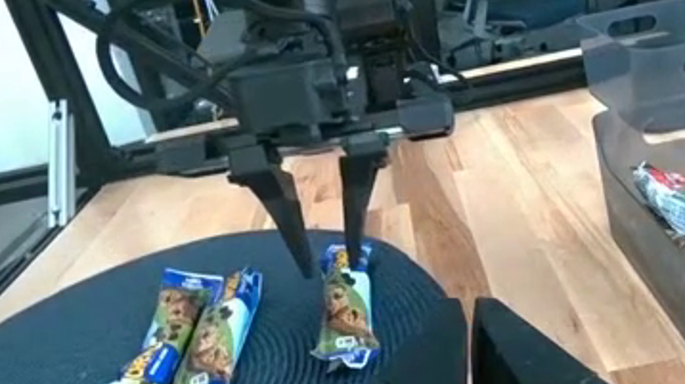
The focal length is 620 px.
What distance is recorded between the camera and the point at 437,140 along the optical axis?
0.670m

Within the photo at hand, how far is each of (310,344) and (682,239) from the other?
0.218 m

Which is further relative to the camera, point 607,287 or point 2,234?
point 2,234

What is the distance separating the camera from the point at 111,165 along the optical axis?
30.80 inches

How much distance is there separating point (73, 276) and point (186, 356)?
234mm

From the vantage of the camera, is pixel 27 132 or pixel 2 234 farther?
pixel 27 132

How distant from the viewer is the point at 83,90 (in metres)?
0.750

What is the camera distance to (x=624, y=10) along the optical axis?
66.4 centimetres

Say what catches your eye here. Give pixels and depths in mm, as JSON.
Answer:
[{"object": "bar", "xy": [345, 308], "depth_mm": 377}]

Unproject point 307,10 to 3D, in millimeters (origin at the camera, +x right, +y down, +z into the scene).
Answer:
(-18, -99, 347)

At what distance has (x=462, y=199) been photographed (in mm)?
521

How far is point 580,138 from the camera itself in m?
0.584

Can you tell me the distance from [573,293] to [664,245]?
0.071 meters

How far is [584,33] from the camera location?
673 mm

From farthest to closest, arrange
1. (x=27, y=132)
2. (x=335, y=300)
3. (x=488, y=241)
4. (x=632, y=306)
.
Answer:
1. (x=27, y=132)
2. (x=488, y=241)
3. (x=335, y=300)
4. (x=632, y=306)

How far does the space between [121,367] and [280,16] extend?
24.0cm

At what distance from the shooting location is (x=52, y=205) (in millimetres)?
704

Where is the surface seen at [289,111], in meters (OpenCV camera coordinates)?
(-0.026, -0.042, 0.333)
